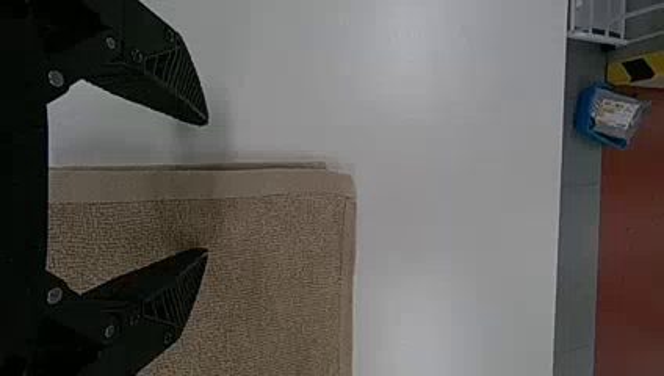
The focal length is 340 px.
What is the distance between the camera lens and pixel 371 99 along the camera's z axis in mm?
242

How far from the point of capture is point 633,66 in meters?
1.544

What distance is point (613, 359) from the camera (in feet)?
6.030

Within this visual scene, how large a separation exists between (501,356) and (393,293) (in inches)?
5.64

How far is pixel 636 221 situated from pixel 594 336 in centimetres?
66.6

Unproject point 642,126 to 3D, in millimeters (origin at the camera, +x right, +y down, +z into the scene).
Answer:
(1663, -324, 1799)

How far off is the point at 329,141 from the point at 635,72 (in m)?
1.989

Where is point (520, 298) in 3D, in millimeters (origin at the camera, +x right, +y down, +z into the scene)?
(177, 105, 317)

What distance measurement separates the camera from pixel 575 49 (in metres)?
1.535

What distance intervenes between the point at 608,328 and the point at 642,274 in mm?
394

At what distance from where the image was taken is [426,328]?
276 millimetres

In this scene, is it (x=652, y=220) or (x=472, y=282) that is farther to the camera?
(x=652, y=220)

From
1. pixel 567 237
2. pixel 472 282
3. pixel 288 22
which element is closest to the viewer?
pixel 288 22

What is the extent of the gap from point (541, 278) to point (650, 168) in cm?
219.6

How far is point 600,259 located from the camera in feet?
5.667

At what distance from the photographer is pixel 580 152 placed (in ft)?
5.240

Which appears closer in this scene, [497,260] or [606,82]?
[497,260]

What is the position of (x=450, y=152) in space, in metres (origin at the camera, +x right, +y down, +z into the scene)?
(0.095, -0.027, 0.272)

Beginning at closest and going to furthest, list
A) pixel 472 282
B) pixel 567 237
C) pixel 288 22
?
pixel 288 22, pixel 472 282, pixel 567 237

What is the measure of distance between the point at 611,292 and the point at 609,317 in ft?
0.455

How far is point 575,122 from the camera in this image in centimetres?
156.6

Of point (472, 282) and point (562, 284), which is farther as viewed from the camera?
point (562, 284)

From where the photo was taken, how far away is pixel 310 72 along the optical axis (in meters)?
0.223
